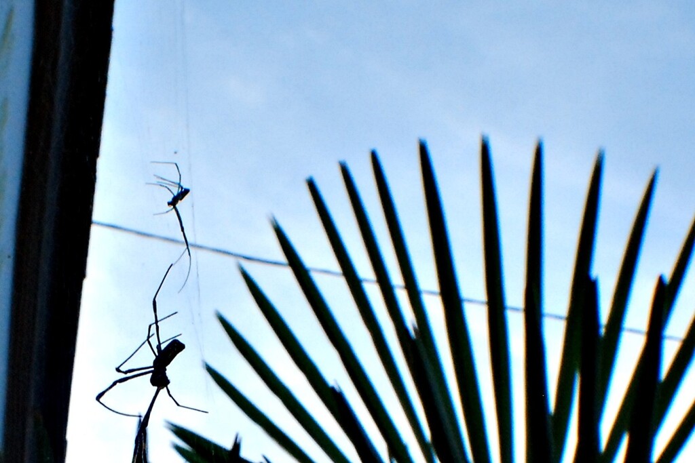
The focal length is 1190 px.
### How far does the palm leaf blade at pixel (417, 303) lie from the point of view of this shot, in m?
about 1.39 metres

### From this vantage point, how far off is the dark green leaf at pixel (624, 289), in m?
about 1.36 metres

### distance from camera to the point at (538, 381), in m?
about 1.08 metres

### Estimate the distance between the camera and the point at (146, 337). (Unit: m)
about 1.27 metres

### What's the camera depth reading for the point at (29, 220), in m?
about 1.27 metres

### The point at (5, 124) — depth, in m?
about 1.19 metres

